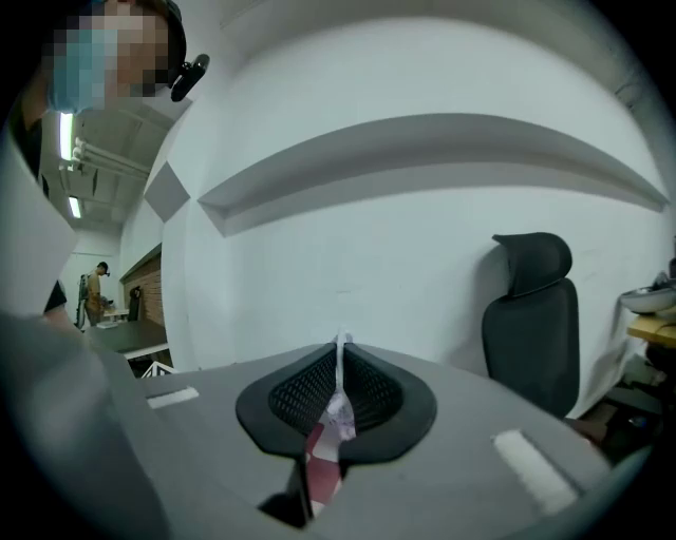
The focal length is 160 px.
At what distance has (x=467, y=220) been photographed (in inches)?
16.03

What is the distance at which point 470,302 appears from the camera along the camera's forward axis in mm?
395

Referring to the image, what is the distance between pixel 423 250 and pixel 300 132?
51.7cm

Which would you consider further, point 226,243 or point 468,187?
point 226,243

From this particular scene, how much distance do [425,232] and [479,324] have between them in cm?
33.5

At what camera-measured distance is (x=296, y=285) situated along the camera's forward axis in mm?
551

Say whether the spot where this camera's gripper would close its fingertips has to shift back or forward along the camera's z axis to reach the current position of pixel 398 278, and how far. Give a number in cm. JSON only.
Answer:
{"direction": "forward", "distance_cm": 35.3}

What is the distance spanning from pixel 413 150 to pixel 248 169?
1.858 feet

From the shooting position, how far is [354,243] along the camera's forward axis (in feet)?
1.65

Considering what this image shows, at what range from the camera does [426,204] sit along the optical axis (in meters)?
0.45

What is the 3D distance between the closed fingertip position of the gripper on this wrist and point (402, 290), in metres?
0.40

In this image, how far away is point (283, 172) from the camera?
51.7 centimetres

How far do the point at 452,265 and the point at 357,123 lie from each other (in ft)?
1.58

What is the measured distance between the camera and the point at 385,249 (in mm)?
475

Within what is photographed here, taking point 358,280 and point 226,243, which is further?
point 226,243

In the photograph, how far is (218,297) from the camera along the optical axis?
618 mm

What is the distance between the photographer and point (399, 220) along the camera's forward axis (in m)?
0.47

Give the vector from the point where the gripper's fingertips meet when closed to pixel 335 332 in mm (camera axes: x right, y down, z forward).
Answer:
(-11, 172, 396)

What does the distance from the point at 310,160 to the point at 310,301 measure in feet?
1.58

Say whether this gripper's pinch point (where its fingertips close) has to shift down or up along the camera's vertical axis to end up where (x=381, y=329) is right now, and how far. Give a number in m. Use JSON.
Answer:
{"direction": "down", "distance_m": 0.147}

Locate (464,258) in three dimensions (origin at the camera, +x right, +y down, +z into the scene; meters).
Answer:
(0.370, -0.019, 0.407)

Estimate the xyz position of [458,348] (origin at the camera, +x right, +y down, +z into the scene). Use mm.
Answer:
(368, 261, 395)

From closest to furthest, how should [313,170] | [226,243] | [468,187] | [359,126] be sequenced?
1. [359,126]
2. [468,187]
3. [313,170]
4. [226,243]

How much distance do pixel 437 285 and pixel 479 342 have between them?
0.24 m

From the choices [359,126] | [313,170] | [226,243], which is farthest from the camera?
[226,243]

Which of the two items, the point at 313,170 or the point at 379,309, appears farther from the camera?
the point at 313,170

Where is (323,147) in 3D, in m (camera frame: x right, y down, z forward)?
(-0.052, -0.363, 0.422)
